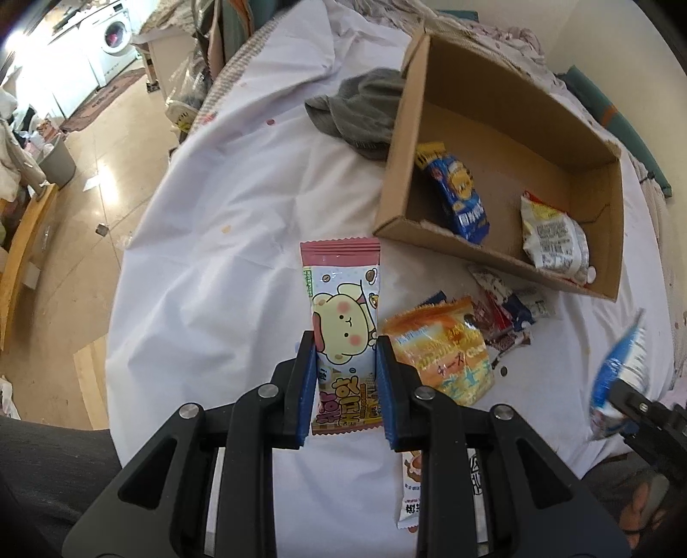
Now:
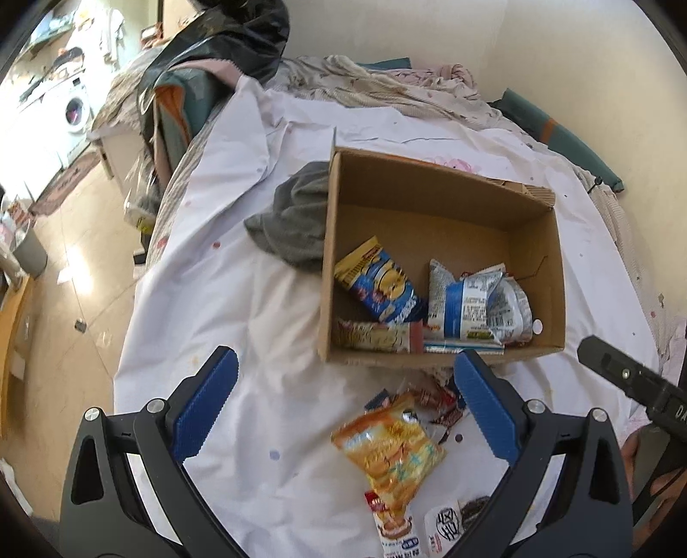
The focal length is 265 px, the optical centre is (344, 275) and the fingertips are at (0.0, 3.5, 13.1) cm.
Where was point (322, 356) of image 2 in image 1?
[395, 218]
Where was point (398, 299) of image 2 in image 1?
[467, 201]
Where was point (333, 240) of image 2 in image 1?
[419, 112]
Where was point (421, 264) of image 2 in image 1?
[487, 176]
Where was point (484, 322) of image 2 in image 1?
[542, 247]
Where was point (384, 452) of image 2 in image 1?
[439, 360]
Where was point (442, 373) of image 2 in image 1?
[501, 289]
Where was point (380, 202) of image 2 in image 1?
[455, 105]
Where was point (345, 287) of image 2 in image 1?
[419, 165]
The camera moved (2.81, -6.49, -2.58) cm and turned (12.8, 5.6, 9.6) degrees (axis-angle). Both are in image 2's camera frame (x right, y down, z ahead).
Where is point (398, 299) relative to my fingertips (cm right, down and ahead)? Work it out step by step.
Match in image 1: (467, 201)
Lens distortion: too large to triangulate
Estimated depth: about 27.9 cm
Right of the camera = (x - centre x) * depth / focal length = (398 - 344) * 27.9 / 265 = 5.7 cm
Down from the camera = (y - centre y) * depth / focal length = (299 - 275) * 27.9 / 265 = 2.5 cm
Offset = (right, down, depth) - fingertips = (5.7, 2.5, 27.9) - (0.0, 3.5, 13.1) = (5.7, -1.0, 14.8) cm
If I closed now, would that point be between the fingertips? no
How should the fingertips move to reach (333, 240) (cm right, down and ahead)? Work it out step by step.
Match in image 1: (419, 112)
Lens distortion: too large to triangulate
Estimated depth: about 20.1 cm
Right of the camera = (x - centre x) * depth / focal length = (333 - 344) * 20.1 / 265 = -0.8 cm
Down from the camera = (y - centre y) * depth / focal length = (240 - 275) * 20.1 / 265 = -2.7 cm
Offset = (right, down, depth) - fingertips = (-0.8, -2.7, 20.1) - (0.0, 3.5, 13.1) = (-0.8, -6.2, 7.0) cm
If I closed now, would that point be between the fingertips? no
